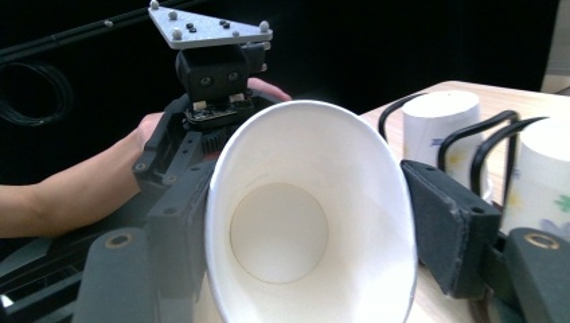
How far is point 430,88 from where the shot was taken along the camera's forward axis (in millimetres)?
637

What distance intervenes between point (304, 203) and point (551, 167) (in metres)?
0.116

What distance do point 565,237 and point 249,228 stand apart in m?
0.149

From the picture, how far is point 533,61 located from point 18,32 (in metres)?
1.683

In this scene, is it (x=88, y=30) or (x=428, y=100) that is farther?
(x=88, y=30)

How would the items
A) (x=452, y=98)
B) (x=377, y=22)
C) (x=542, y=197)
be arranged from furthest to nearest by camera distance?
(x=377, y=22) → (x=452, y=98) → (x=542, y=197)

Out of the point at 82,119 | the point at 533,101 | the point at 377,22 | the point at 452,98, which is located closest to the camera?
the point at 452,98

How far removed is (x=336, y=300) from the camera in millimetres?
100

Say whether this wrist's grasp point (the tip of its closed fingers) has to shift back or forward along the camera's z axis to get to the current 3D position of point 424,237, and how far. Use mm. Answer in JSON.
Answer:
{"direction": "back", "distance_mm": 32}

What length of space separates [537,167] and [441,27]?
110.1cm

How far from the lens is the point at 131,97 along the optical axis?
3.002 ft

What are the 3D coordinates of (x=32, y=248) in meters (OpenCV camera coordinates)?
(-0.349, 0.121, 0.402)

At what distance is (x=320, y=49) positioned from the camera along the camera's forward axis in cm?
99.5

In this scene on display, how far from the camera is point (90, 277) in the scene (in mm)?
51

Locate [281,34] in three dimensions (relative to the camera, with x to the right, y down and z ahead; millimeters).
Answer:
(-9, -414, 952)

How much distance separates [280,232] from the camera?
0.416 ft

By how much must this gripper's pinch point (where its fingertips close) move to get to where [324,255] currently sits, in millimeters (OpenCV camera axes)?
(9, 34, 15)

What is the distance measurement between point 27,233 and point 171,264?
18.67 inches

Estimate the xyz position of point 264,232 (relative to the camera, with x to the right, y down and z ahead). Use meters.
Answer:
(-0.009, 0.031, 0.126)

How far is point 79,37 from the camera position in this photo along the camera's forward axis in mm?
832

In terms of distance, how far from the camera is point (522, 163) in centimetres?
15.0

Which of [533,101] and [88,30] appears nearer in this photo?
[533,101]

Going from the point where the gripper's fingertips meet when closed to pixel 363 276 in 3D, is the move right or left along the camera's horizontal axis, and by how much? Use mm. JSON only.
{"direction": "right", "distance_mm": 18}

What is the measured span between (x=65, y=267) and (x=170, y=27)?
360mm

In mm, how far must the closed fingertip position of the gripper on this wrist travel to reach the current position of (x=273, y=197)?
18

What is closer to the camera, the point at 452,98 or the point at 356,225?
the point at 356,225

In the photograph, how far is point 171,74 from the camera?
92.3cm
